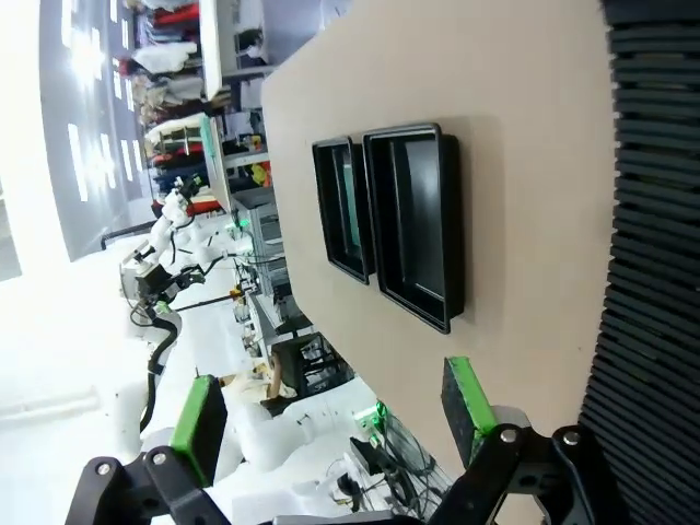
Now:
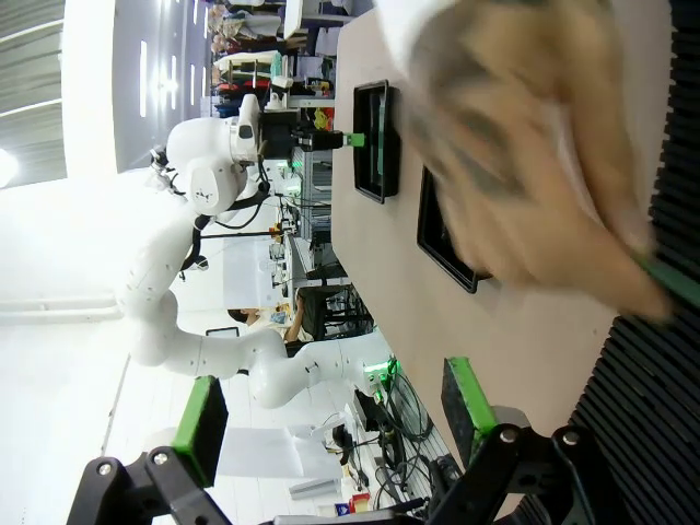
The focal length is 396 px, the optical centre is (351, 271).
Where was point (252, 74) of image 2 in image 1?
[183, 141]
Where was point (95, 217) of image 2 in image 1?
[56, 310]
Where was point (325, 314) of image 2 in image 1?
[303, 365]
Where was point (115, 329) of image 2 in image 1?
[98, 419]
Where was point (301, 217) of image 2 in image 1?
[259, 274]
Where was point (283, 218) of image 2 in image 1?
[241, 278]
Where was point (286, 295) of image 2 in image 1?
[260, 355]
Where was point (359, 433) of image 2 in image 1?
[364, 479]
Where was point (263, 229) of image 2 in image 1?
[223, 293]
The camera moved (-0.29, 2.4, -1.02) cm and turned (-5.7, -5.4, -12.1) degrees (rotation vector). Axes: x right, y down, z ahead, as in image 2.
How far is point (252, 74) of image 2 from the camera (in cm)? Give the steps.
Same point in image 1: (183, 141)
Lens distortion: too large to triangulate
Estimated depth ≈ 348.7 cm
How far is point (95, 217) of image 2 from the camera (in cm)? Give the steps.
Same point in image 1: (56, 310)
Lens distortion: too large to triangulate
Estimated depth ≈ 369.0 cm
